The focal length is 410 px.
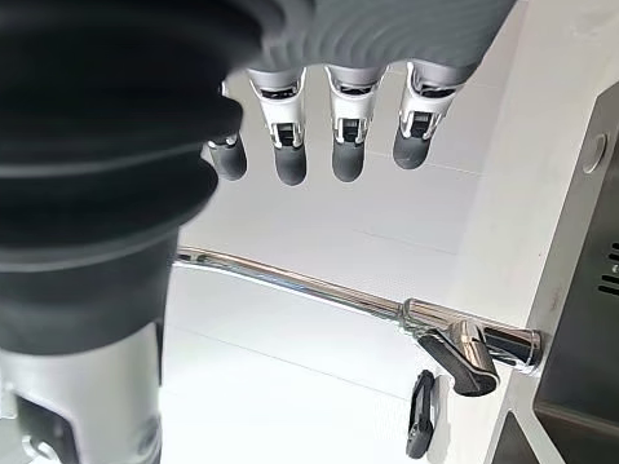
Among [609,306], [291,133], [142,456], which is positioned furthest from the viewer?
[609,306]

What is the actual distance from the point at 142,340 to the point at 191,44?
49 millimetres

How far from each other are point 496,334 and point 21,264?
0.409m

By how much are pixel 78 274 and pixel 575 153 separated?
0.509 m

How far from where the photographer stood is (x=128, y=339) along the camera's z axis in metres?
0.069

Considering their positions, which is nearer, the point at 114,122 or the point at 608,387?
the point at 114,122

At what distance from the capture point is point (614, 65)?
388 millimetres

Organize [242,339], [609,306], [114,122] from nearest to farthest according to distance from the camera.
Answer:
[114,122], [609,306], [242,339]

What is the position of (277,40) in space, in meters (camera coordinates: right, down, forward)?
(-0.006, -0.035, 0.074)

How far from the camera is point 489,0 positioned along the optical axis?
0.078 metres

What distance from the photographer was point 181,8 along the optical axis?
0.174ft

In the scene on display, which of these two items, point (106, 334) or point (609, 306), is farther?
point (609, 306)

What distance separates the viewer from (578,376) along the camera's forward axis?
373 millimetres

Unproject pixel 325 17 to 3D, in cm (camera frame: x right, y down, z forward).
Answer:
(0.3, -4.1, 7.9)

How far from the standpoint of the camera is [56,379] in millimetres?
65

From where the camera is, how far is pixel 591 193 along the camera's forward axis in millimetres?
364

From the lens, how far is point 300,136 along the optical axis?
0.566ft

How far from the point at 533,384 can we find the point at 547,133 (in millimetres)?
358

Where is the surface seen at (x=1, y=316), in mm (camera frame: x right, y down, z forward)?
(-43, 12, 58)

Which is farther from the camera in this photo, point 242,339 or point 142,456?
point 242,339

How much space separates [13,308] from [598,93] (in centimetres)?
51.1

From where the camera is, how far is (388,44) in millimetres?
90

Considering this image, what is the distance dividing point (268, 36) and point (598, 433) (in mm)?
440
